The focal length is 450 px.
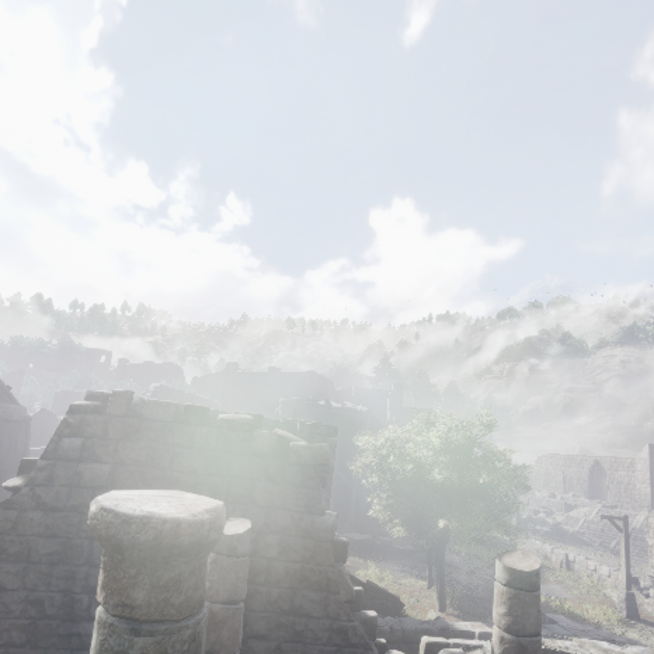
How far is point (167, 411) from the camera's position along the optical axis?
7.86 m

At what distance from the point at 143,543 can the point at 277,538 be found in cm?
640

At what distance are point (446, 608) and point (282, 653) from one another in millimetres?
15065

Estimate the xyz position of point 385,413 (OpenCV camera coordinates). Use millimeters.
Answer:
(7436, 11708, 57960)

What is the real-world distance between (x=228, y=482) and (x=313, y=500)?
5.08ft

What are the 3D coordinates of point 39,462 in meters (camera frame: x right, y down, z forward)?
(-4.95, 2.39, 7.44)

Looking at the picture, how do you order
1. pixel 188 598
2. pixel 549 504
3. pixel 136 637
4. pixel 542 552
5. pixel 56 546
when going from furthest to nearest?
pixel 549 504
pixel 542 552
pixel 56 546
pixel 188 598
pixel 136 637

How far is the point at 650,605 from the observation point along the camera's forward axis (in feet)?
74.7

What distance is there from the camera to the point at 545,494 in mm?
49036

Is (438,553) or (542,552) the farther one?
(542,552)

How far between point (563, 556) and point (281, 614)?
2944 cm

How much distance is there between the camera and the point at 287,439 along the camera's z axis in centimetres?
804

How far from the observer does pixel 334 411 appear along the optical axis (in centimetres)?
3450

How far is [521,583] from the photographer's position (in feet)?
17.4

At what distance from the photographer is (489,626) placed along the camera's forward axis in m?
14.4

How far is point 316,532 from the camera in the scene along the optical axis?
758cm

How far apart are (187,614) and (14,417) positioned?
25.3 meters

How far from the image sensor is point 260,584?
24.1 feet

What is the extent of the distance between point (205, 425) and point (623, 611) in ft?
81.8

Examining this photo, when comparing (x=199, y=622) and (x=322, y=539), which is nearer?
(x=199, y=622)

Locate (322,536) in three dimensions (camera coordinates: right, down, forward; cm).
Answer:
(-10, 370, 757)

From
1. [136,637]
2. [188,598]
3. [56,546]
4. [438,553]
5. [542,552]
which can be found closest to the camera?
[136,637]

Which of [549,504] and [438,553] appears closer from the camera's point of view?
[438,553]
